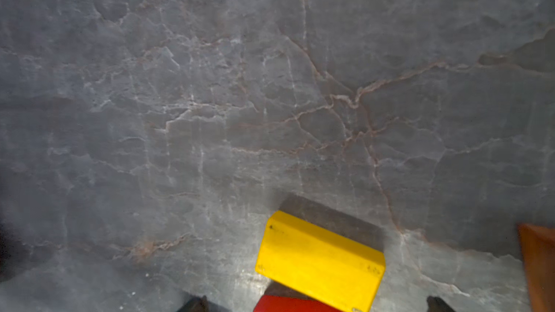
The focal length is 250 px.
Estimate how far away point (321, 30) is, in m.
0.118
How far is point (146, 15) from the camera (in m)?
0.133
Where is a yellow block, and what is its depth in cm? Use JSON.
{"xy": [317, 261], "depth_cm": 11.8}
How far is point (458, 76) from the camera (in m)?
0.110
